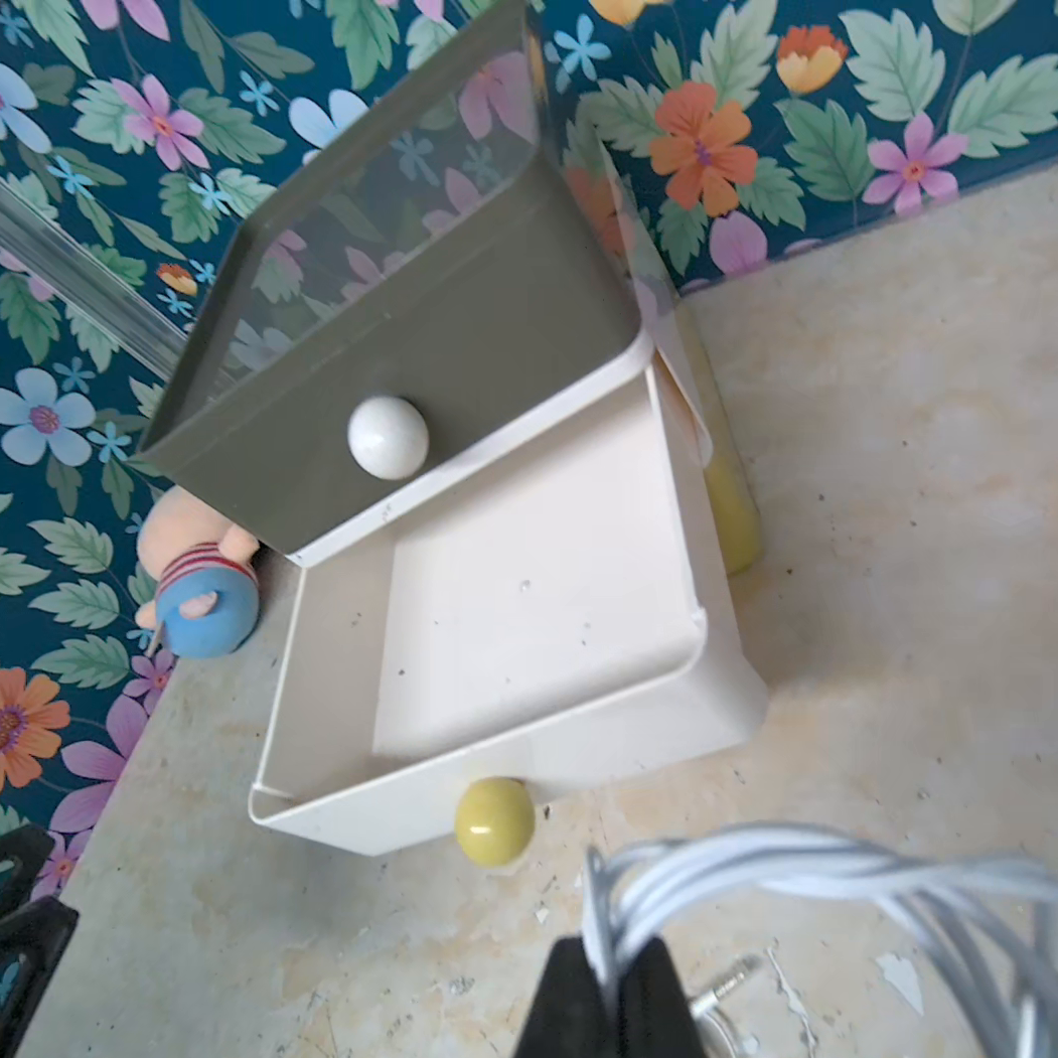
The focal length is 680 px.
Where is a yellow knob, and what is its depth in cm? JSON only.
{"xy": [494, 807], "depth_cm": 23.2}
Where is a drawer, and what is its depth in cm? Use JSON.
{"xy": [514, 639], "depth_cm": 30.6}
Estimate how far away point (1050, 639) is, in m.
0.271
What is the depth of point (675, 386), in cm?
28.5
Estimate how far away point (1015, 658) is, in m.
0.275
